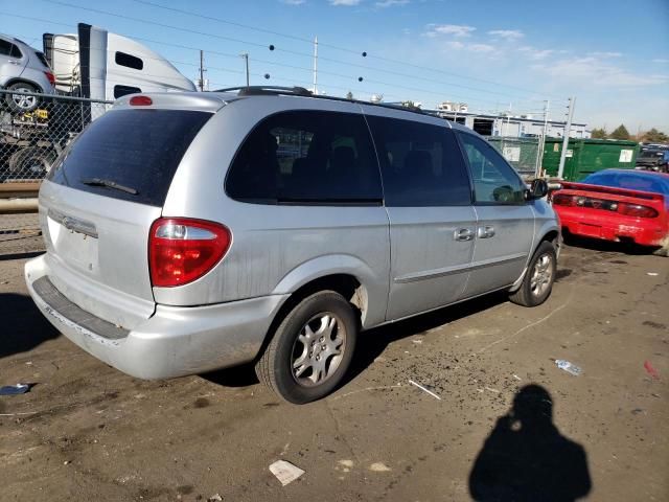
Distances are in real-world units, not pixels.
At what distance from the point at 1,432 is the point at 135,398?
28.0 inches

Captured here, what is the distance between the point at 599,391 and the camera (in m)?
3.68

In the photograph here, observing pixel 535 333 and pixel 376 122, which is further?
pixel 535 333

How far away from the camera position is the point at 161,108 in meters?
2.97

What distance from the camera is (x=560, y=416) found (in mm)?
3293

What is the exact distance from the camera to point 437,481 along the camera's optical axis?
8.57ft

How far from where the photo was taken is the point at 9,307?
4582 mm

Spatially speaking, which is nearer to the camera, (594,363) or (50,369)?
(50,369)

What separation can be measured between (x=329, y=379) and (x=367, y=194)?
1.24 metres

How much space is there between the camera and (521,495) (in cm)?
253

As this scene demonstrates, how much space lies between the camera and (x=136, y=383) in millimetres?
3414

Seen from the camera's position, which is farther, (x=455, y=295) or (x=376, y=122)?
(x=455, y=295)

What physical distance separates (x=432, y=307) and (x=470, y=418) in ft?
3.61

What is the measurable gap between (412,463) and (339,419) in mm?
554

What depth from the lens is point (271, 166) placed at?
2.85 m

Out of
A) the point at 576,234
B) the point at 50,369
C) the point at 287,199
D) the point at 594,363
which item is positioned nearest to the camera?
the point at 287,199

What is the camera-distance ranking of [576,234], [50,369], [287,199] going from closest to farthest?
[287,199], [50,369], [576,234]

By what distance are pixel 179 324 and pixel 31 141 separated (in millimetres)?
8610

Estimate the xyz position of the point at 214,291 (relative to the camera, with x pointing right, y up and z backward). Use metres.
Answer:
(-0.61, -0.20, -2.59)

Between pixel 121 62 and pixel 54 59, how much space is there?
94.4 inches

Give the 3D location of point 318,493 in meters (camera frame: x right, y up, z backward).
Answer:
(-0.08, -1.17, -2.48)

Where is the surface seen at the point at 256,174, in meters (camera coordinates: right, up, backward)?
(-0.42, 0.42, -2.78)

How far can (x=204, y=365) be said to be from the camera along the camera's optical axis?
106 inches
